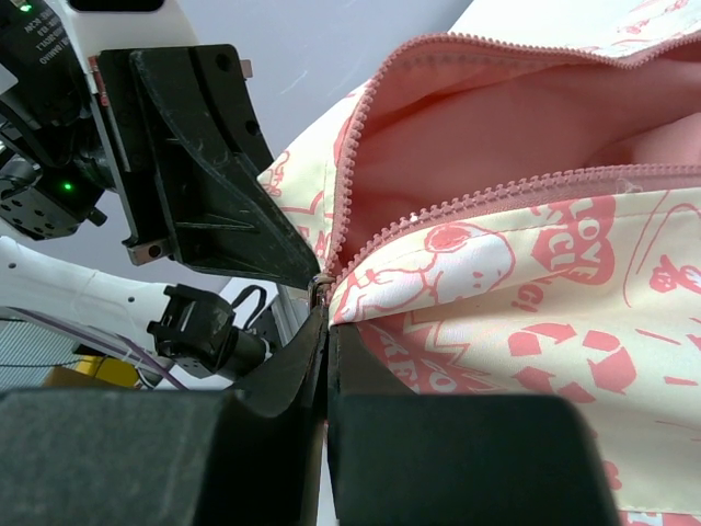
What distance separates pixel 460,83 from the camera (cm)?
Close to 17.6 centimetres.

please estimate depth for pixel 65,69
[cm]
22.0 centimetres, roughly.

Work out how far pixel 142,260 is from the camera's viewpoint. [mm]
Close to 212 millimetres.

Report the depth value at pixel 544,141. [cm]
Close to 20.0 centimetres.

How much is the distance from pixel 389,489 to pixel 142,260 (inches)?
That's roughly 8.3 inches.

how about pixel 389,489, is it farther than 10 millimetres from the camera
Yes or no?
yes

